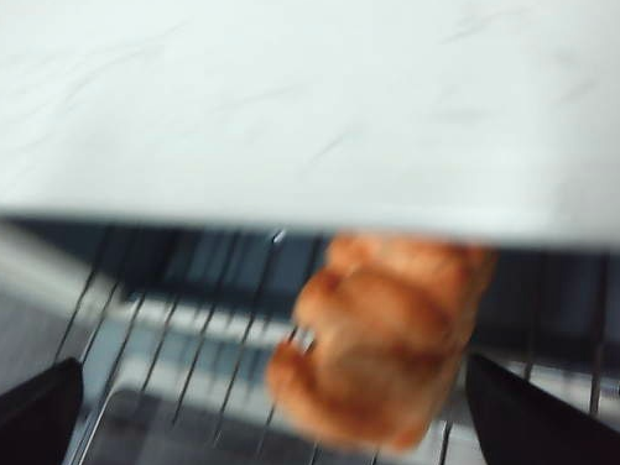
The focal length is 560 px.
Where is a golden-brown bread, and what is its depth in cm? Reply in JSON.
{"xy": [389, 309], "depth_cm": 17.8}
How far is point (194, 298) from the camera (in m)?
0.332
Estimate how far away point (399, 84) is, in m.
0.102
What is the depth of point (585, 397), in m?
0.216
